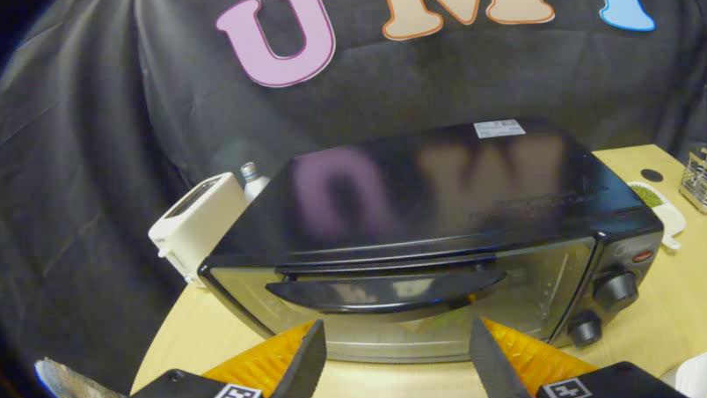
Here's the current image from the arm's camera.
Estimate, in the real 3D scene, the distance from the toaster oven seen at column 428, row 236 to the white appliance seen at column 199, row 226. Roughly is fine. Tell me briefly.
392 mm
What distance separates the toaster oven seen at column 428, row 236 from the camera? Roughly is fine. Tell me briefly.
Looks like 144 mm.
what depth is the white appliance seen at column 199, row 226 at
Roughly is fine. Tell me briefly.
Estimated at 411 mm.
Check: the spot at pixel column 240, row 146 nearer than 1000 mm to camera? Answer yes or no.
Yes
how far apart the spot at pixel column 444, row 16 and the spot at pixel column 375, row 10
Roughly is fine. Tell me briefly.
Somewhere around 130 mm.
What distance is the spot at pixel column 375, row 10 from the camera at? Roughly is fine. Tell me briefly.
That's 440 mm.
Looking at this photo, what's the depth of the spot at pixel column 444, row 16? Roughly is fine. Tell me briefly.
It's 419 mm away.
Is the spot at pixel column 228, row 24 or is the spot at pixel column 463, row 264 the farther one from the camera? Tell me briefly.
My answer is the spot at pixel column 228, row 24.
